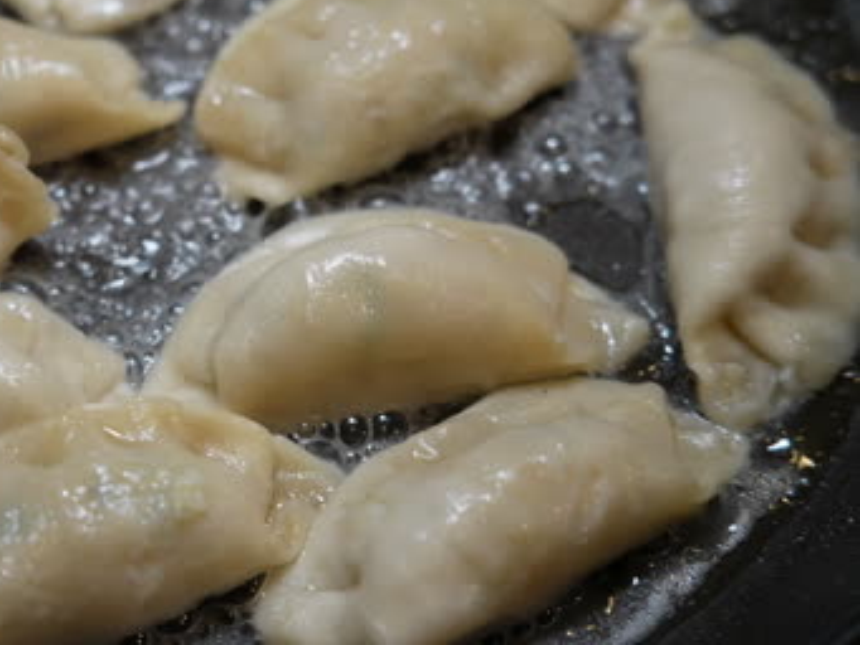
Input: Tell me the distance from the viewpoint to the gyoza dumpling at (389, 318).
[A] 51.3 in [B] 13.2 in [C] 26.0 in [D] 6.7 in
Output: [B]
